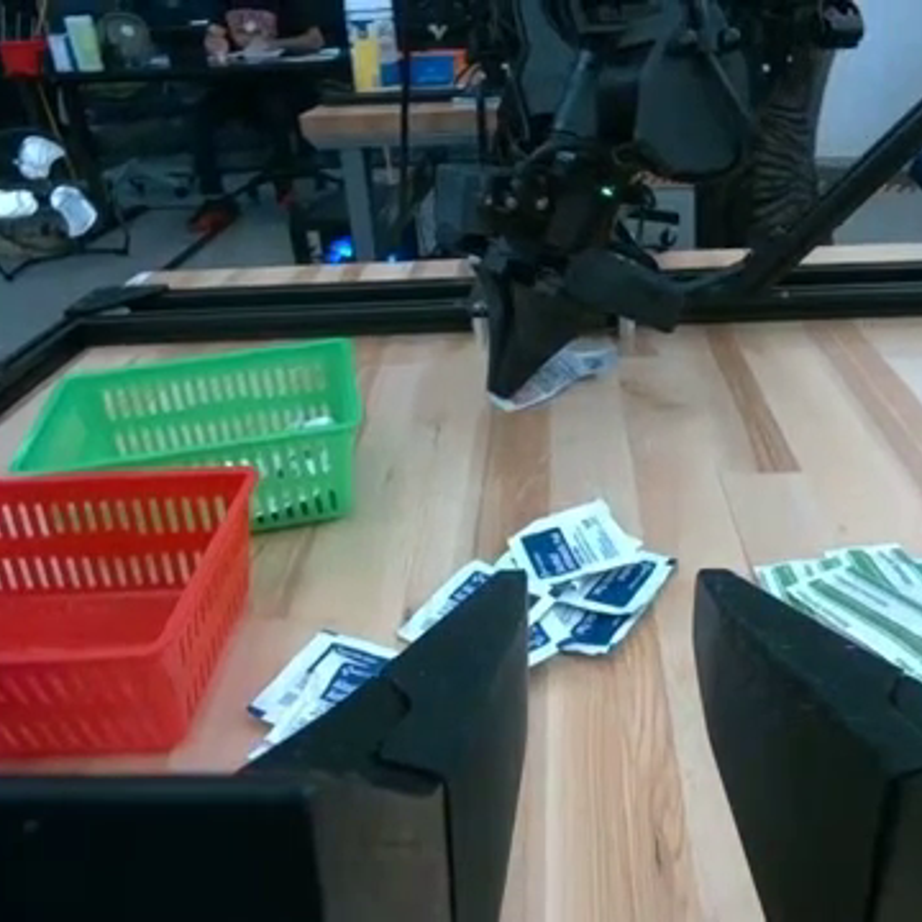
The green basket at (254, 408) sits 406 mm from the gripper's fingertips.
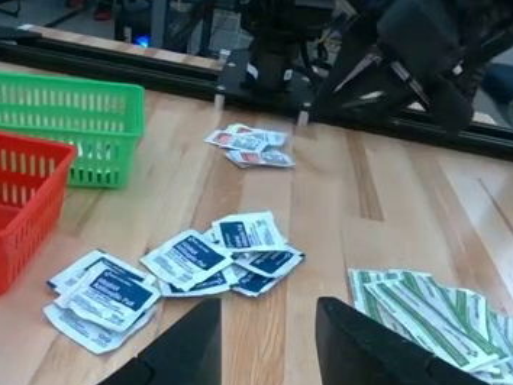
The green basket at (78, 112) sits 400 mm from the gripper's fingertips.
